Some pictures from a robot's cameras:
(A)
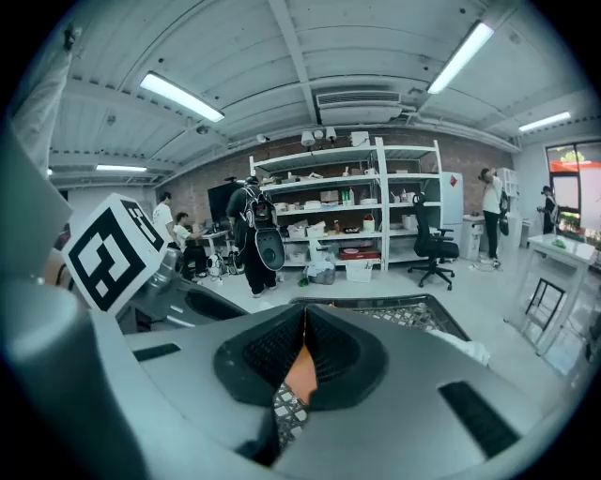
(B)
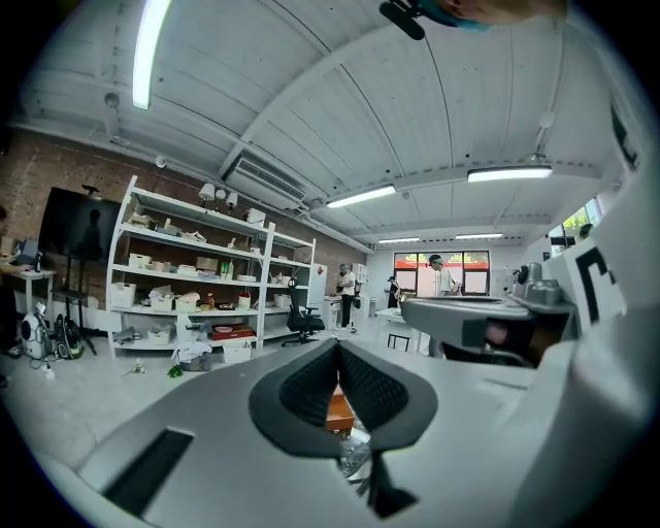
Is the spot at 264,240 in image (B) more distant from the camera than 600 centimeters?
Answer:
no
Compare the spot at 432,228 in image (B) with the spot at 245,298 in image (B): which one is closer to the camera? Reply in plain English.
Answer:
The nearer one is the spot at 245,298 in image (B).
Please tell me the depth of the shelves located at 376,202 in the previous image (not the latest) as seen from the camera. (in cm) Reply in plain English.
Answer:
It's about 194 centimeters away.
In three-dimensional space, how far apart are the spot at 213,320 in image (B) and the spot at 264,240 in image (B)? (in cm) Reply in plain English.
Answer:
166 centimeters or so.
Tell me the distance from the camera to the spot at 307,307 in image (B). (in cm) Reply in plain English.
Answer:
270 centimeters from the camera.
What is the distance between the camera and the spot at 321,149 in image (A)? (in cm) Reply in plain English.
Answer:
That's 193 centimeters.
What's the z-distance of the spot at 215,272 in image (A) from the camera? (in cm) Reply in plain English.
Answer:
246 centimeters, roughly.
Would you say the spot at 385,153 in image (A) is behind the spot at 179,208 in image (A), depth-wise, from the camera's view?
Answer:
no
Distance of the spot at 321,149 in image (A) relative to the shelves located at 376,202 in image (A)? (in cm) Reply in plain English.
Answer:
~113 centimeters
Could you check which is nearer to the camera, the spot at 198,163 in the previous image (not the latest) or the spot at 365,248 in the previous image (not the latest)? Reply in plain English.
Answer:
The spot at 365,248 in the previous image (not the latest) sits closer.
